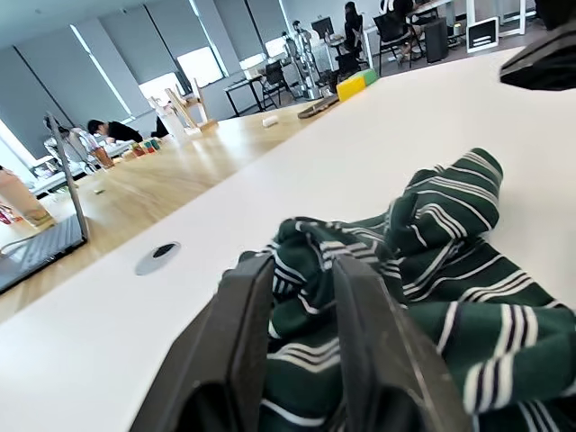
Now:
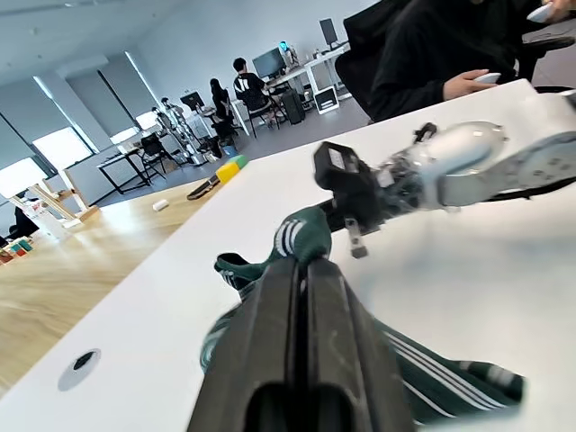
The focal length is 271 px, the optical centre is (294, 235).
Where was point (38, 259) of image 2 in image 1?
[161, 157]
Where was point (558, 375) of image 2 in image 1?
out of view
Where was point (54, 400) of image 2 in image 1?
[131, 279]
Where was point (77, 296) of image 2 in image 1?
[179, 192]
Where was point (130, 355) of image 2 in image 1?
[206, 259]
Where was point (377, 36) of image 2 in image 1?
out of view
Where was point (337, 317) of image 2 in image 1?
on the gripper
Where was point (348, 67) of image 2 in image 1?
out of view
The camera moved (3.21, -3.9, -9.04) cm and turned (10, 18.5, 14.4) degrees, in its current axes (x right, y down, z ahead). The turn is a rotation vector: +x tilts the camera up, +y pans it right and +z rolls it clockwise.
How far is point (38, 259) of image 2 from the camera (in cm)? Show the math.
Match in image 1: (161, 157)
Lens distortion: small
With the camera's turn undone = (161, 157) rotated by (-10, -18.5, -14.4) degrees = (19, 248)
Shift in x = 19 − 38 = -19 px
Pixels from centre = 19 − 294 = -275 px
Depth = (focal length × move right − pixels from centre × move ahead) / shift = (271 × 3.21 − (-275) × (-9.04)) / (-19) = (869.91 − 2486) / (-19) = -1616.09 / (-19) = 85.1 cm
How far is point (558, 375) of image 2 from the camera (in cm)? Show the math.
Match in image 1: out of view, so can't triangulate
Depth ≈ 16.1 cm
